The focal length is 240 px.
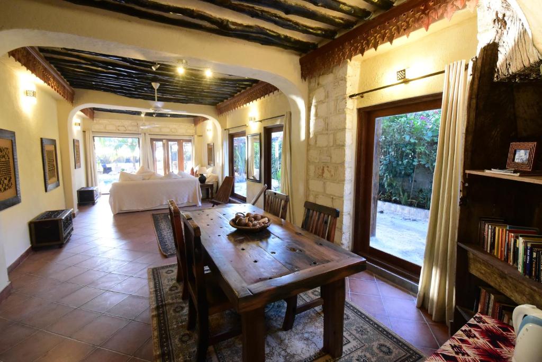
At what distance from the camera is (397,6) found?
2064 millimetres

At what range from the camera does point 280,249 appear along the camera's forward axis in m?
1.63

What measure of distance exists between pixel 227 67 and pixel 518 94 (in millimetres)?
2562

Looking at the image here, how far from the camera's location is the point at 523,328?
2.77 feet

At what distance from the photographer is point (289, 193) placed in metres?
3.74

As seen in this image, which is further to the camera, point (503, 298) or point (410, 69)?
point (410, 69)

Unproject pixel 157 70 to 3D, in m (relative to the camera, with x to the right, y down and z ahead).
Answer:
(-1.73, -1.68, 3.71)

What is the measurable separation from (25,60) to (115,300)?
298 centimetres

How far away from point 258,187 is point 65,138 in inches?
156

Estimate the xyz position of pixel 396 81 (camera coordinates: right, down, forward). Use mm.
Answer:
(1210, -958, 2346)

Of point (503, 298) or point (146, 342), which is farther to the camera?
point (146, 342)

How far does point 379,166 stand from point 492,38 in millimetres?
1607

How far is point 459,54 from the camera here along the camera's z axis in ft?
6.23

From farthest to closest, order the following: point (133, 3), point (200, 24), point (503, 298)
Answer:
1. point (200, 24)
2. point (133, 3)
3. point (503, 298)

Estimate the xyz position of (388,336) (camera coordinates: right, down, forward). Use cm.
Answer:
(86, 114, 178)

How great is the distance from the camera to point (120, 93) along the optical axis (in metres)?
5.25

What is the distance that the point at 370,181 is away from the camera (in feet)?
9.30

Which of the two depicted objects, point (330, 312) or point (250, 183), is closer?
point (330, 312)

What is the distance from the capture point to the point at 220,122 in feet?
21.9

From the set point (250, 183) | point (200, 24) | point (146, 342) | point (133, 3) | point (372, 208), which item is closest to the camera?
point (146, 342)

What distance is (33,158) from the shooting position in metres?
3.55

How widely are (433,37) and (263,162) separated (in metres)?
3.33

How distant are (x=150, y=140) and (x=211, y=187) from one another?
3759 millimetres
